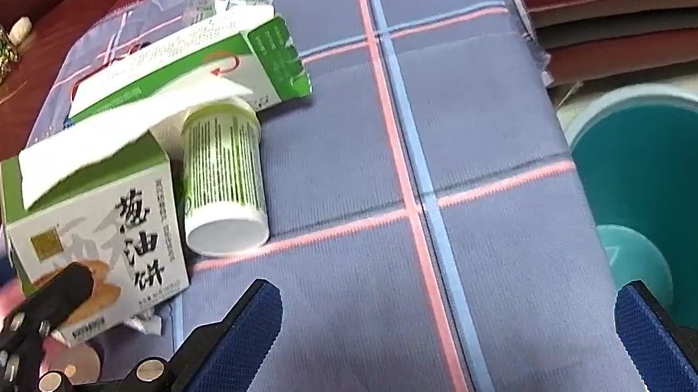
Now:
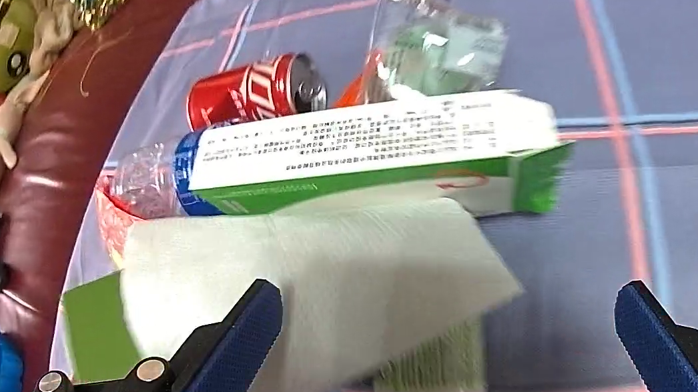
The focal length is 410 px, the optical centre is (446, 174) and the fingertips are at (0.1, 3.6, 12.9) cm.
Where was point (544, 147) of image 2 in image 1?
[263, 22]
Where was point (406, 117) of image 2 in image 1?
[189, 34]
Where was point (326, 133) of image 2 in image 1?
[145, 56]
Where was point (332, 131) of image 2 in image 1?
[148, 54]
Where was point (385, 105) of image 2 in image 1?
[178, 33]
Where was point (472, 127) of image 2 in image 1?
[223, 26]
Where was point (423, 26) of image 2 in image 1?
out of view
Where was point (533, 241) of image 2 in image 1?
[307, 122]
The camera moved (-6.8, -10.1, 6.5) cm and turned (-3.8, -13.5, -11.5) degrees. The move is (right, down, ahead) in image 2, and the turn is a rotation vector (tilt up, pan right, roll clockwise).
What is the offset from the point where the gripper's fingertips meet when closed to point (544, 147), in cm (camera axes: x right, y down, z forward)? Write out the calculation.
Match in image 1: (263, 22)
Lens distortion: too large to triangulate
Depth ≈ 14.9 cm
Right of the camera = (x - centre x) × depth / focal length = (544 - 446) × 14.9 / 410 = 3.6 cm
Down from the camera = (y - centre y) × depth / focal length = (147 - 174) × 14.9 / 410 = -1.0 cm
Offset = (right, down, depth) - fingertips = (3.6, -1.0, 14.9) - (0.1, 3.6, 12.9) = (3.5, -4.6, 2.0) cm
Between the fingers? no
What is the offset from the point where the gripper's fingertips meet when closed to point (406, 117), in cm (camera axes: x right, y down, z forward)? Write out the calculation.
Match in image 1: (189, 34)
Lens distortion: too large to triangulate
Depth ≈ 15.9 cm
Right of the camera = (x - centre x) × depth / focal length = (406 - 446) × 15.9 / 410 = -1.6 cm
Down from the camera = (y - centre y) × depth / focal length = (117 - 174) × 15.9 / 410 = -2.2 cm
Offset = (right, down, depth) - fingertips = (-1.6, -2.2, 15.9) - (0.1, 3.6, 12.9) = (-1.7, -5.8, 3.0) cm
Between the fingers? no
